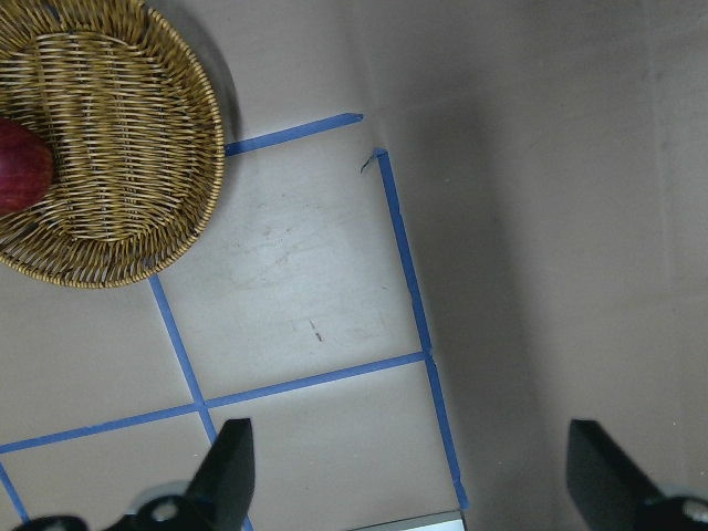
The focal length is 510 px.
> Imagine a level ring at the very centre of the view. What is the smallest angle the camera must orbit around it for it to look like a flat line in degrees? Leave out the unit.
75
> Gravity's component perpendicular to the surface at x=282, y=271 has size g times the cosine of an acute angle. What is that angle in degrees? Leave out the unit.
0
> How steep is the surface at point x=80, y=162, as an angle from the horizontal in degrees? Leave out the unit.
2
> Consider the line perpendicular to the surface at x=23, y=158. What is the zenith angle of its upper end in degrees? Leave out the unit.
65
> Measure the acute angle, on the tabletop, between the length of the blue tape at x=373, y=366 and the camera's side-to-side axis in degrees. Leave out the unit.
14
